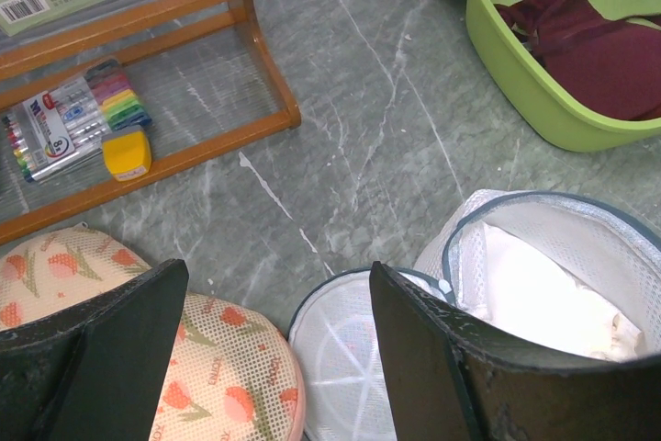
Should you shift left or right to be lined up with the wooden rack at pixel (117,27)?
left
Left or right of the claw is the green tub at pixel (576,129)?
right
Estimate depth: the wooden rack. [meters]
0.300 m
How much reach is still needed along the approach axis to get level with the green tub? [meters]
0.224 m
